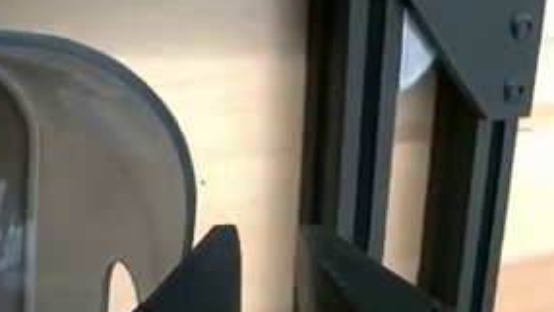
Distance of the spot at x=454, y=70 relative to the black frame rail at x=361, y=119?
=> around 3.3 cm
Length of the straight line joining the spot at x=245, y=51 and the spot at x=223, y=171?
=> around 3.7 cm
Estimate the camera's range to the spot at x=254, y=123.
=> around 19.5 cm
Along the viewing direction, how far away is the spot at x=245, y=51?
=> around 18.8 cm
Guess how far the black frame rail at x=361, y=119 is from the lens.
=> around 19.6 cm
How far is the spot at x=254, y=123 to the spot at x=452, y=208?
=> around 8.1 cm
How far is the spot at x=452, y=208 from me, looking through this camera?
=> around 22.8 cm
